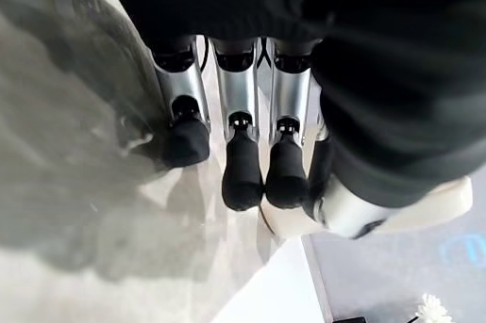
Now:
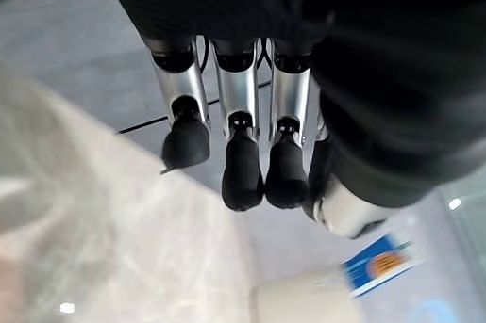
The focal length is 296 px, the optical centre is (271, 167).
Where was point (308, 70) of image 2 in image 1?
on the gripper
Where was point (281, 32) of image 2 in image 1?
on the gripper
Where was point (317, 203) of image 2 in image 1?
on the gripper
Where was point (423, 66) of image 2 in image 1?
on the gripper
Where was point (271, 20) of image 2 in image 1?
on the gripper
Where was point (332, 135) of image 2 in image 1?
on the gripper
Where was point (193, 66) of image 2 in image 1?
on the gripper
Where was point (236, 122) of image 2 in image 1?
on the gripper
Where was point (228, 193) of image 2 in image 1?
on the gripper
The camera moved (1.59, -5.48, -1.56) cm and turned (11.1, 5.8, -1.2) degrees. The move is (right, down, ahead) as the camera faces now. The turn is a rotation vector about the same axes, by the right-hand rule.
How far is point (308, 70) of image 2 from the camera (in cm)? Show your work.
In image 1: it moves with the camera, so can't triangulate
Depth ≈ 12.9 cm
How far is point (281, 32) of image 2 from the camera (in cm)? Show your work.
In image 1: it moves with the camera, so can't triangulate
Depth ≈ 7.5 cm
